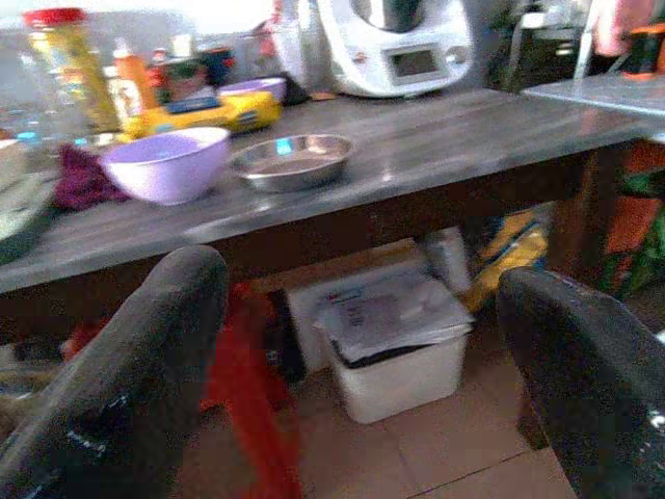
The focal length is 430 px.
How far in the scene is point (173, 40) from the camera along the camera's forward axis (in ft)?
3.014

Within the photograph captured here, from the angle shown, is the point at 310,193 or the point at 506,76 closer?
the point at 310,193

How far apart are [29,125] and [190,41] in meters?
0.362

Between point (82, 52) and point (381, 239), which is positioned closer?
point (381, 239)

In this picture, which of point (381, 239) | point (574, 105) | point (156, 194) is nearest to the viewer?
point (156, 194)

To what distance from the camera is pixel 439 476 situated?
877 millimetres

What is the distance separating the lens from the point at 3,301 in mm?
393

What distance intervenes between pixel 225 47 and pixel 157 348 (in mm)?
988

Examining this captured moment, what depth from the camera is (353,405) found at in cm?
97.4

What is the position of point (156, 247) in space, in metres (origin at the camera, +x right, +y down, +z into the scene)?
(-0.175, -0.001, 0.412)

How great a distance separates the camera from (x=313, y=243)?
1.535ft

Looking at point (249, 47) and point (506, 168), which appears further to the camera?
point (249, 47)

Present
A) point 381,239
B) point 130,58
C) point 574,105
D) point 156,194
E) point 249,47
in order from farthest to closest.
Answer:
point 249,47 → point 130,58 → point 574,105 → point 381,239 → point 156,194

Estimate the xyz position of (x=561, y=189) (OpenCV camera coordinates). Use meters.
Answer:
(0.310, -0.082, 0.578)

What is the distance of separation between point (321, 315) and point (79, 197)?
581mm

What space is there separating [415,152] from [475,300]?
661 mm

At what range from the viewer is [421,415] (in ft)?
3.318

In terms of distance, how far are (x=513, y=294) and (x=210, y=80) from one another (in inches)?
37.07

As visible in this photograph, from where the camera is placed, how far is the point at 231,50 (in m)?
0.924

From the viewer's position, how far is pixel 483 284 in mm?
1041

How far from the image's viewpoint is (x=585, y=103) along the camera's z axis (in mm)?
681

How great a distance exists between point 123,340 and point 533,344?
0.076m

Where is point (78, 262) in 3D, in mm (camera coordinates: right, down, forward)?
(-243, 13, 396)
